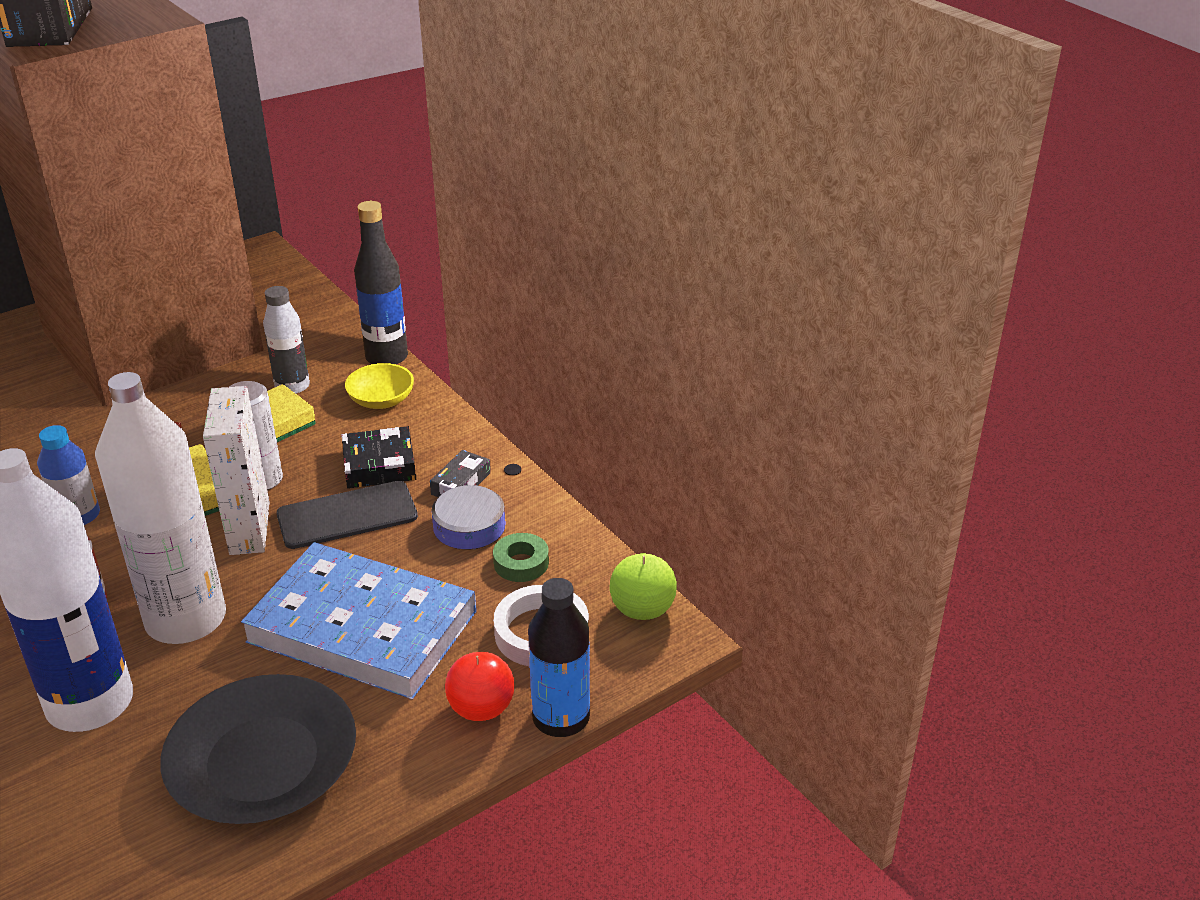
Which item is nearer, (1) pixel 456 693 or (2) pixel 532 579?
(1) pixel 456 693

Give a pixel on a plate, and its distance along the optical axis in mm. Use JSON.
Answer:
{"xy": [258, 749], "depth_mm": 1328}

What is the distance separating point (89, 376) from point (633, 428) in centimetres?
79.1

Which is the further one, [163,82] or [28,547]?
[163,82]

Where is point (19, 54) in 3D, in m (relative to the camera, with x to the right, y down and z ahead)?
(-0.667, -0.454, 1.550)

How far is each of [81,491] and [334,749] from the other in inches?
19.79

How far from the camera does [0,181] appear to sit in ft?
5.91

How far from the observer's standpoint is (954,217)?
138.8 centimetres

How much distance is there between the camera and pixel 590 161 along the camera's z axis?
6.292 ft

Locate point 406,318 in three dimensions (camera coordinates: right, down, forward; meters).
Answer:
(-0.455, -0.309, 3.176)

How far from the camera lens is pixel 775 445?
5.888ft

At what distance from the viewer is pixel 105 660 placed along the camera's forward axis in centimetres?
132.6

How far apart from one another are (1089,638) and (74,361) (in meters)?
1.70

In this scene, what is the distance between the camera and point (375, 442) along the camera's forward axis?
5.542ft

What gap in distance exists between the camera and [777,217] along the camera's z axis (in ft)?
5.32

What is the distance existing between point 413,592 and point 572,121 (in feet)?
2.58

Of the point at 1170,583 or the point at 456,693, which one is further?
the point at 1170,583

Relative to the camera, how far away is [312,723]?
4.430 feet
